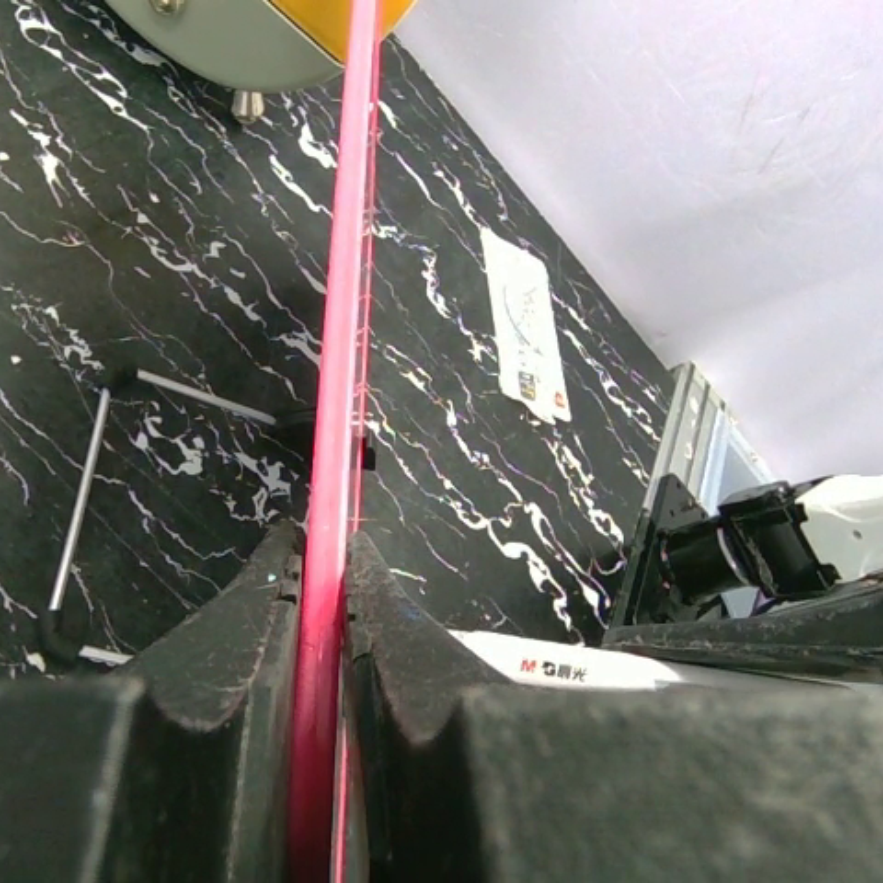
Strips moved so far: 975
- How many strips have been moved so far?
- So far, 975 strips have been moved.
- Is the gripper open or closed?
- Closed around a pink object
- What direction, left or right, puts the gripper in line with the thin grey rod @ x=81, y=499?
- Left.
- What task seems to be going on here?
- The gripper seems to be holding and moving a long pink strip over a dark marbled surface.
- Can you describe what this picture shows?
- Dark gripper jaws hold a long, shiny pink strip above a black surface with white marbling, with a white label-like item, a bent metal frame, a rounded grey and yellow object and some black and grey equipment around it.
